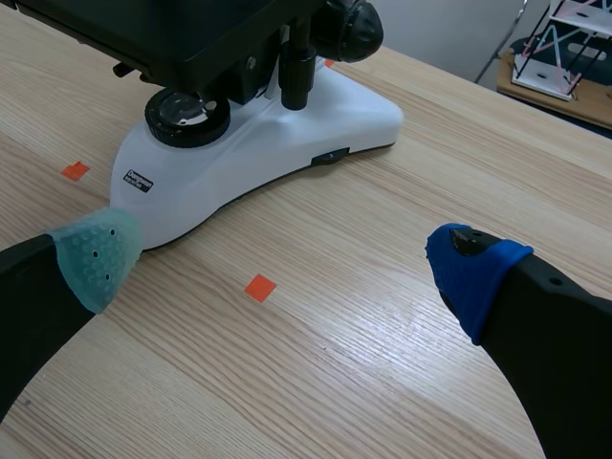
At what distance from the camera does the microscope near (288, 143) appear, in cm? around 33.2 cm
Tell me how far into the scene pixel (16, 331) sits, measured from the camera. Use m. around 0.079 m
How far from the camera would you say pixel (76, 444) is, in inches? around 9.2 in
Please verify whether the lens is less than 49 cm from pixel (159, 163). yes
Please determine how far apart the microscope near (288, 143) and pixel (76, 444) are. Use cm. around 26.6 cm
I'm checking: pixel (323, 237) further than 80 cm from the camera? no
